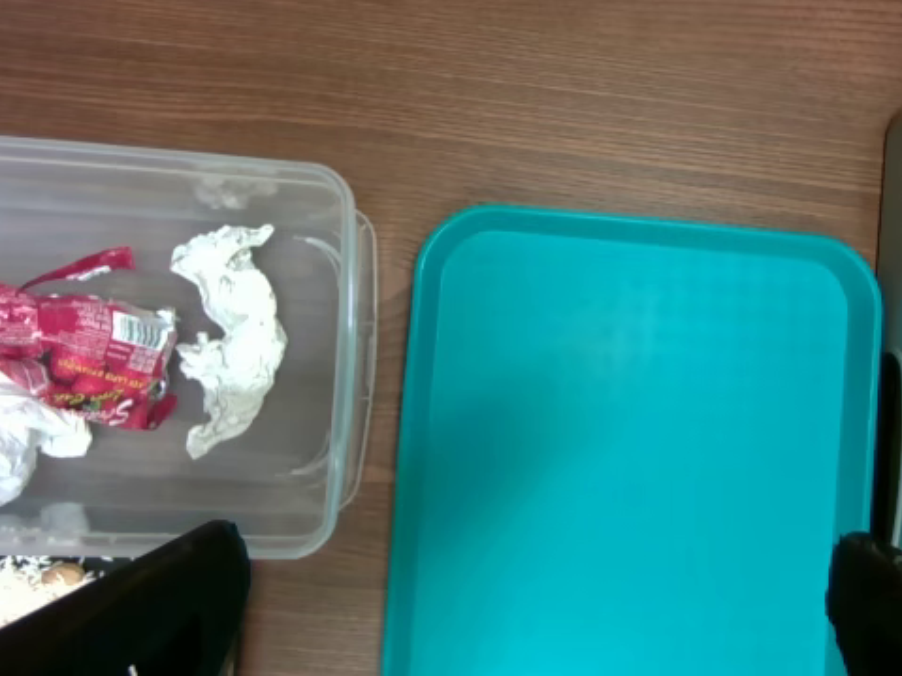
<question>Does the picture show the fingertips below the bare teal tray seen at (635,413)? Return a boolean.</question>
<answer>true</answer>
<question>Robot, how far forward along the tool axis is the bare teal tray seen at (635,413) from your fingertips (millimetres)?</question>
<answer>267 mm</answer>
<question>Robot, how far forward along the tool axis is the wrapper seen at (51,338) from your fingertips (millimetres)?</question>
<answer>239 mm</answer>
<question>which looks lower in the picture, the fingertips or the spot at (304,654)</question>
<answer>the spot at (304,654)</answer>
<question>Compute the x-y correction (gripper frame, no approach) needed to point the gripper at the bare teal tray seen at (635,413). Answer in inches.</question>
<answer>right by 2.4 in, then down by 5.8 in</answer>
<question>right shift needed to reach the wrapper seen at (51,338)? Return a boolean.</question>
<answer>false</answer>
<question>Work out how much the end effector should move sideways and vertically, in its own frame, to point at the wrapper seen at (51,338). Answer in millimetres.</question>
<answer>left by 279 mm, then down by 79 mm</answer>
